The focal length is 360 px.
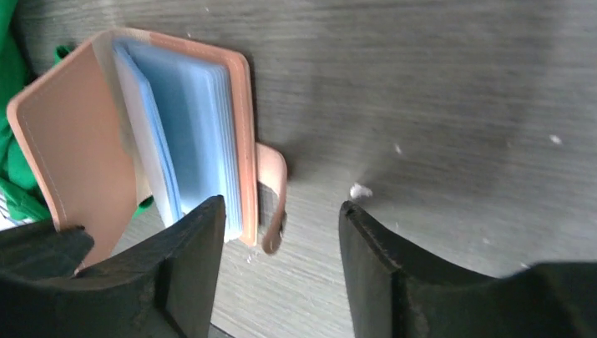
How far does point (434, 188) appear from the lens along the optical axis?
127mm

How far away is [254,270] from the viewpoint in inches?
8.98

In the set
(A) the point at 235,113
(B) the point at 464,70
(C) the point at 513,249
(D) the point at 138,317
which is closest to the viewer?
(D) the point at 138,317

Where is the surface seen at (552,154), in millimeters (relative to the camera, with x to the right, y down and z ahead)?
(70, -4, 101)

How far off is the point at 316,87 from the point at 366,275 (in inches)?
2.74

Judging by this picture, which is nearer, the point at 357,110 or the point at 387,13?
the point at 387,13

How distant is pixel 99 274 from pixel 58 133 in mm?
95

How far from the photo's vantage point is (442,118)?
4.41 inches

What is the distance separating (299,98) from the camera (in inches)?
5.42

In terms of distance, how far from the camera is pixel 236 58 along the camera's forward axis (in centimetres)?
13.8

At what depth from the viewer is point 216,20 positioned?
139 millimetres

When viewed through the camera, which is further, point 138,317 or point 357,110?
point 357,110

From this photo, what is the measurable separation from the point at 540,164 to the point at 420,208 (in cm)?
4.2

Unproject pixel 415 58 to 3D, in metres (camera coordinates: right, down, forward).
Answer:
(0.034, -0.033, 0.107)

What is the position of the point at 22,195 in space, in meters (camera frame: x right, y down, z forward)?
(-0.217, 0.021, 0.274)

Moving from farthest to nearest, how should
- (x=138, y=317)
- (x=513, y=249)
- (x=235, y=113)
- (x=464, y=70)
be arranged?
(x=235, y=113), (x=513, y=249), (x=464, y=70), (x=138, y=317)

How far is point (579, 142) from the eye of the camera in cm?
9.6

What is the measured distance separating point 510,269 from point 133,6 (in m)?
0.19

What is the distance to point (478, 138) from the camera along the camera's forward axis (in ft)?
0.36

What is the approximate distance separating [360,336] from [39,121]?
0.435 ft

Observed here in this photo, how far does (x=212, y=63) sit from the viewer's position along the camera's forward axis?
0.14 metres

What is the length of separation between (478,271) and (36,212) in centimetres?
30.5

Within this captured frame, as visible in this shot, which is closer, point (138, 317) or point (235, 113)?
point (138, 317)
